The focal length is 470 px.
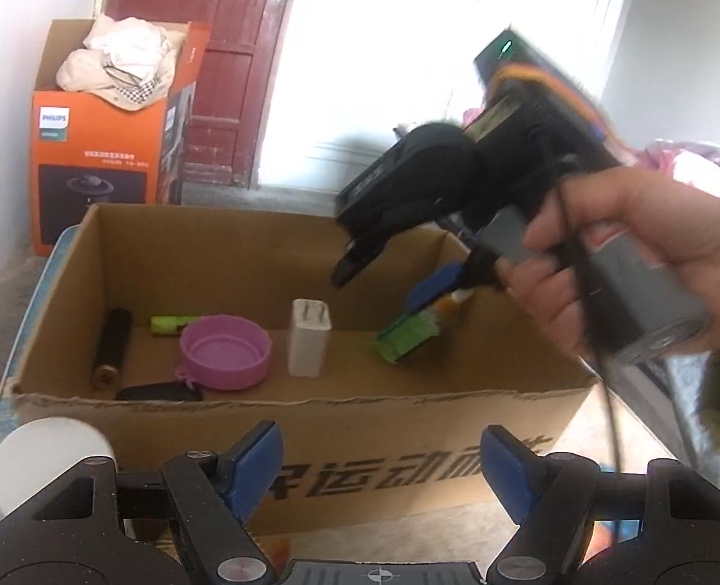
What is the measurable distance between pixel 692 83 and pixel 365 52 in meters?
1.666

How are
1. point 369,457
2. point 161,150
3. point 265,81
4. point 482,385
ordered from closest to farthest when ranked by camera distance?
point 369,457
point 482,385
point 161,150
point 265,81

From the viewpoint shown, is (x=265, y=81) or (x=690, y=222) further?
(x=265, y=81)

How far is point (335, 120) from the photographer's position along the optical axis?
78.05 inches

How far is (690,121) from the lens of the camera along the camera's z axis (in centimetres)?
185.0

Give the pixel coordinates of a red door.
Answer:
(210, 33)

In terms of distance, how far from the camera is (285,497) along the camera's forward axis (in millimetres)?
216

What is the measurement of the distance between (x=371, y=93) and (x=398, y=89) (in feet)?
0.394

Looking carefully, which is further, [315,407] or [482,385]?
[482,385]

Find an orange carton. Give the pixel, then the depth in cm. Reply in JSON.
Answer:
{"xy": [97, 139], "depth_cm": 107.8}

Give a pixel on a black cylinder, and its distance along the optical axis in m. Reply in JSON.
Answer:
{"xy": [112, 343], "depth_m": 0.316}

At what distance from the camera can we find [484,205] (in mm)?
229

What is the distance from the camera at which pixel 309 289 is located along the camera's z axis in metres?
0.398

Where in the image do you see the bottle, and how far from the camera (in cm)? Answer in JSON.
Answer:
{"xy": [410, 335], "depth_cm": 39.0}

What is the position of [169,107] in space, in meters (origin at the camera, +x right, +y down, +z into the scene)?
(-0.505, -0.492, 1.115)

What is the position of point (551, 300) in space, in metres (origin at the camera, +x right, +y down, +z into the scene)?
(0.074, 0.002, 0.173)

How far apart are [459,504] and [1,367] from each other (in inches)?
40.16

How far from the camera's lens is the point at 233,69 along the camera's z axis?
69.52 inches

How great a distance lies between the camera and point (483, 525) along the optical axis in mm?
271

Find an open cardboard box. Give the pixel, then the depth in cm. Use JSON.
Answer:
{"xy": [317, 429], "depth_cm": 19.3}

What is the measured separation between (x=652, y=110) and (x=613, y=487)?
271.5cm

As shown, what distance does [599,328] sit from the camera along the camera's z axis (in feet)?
0.510
